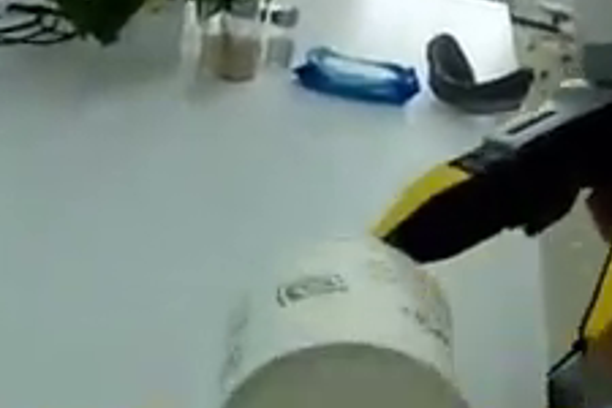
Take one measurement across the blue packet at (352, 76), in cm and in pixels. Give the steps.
True span ≈ 17.2 cm
Edge pixels: (301, 65), (418, 91)
Span in the image = √((418 − 301)² + (91 − 65)²) = 120 px
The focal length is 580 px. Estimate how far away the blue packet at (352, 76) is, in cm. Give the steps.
Distance from the camera = focal length × true span / span in the image = 580 × 17.2 / 120 = 83.1 cm
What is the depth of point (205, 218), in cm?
49.8
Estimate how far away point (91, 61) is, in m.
0.803
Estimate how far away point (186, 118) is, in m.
0.676
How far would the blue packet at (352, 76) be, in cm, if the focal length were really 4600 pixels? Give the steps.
Distance from the camera = focal length × true span / span in the image = 4600 × 17.2 / 120 = 659.3 cm
